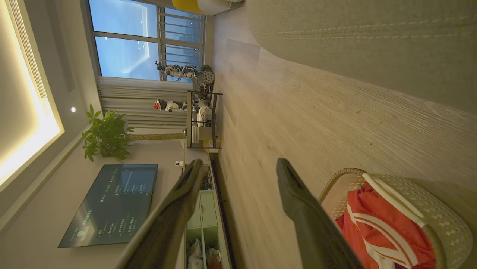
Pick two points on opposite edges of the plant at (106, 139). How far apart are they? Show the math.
Physical size ~ 87.6 cm
Edge pixels: (102, 156), (114, 110)
Size in pixels = sqrt((114 - 102)**2 + (156 - 110)**2) = 48 px
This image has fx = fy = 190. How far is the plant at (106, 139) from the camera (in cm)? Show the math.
Depth = focal length * physical size / size in pixels = 190 * 87.6 / 48 = 346.8 cm
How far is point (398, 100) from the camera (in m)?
0.43
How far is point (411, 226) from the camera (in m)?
0.30
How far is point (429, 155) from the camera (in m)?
0.37
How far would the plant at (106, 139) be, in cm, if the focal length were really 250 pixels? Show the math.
Depth = focal length * physical size / size in pixels = 250 * 87.6 / 48 = 456.2 cm
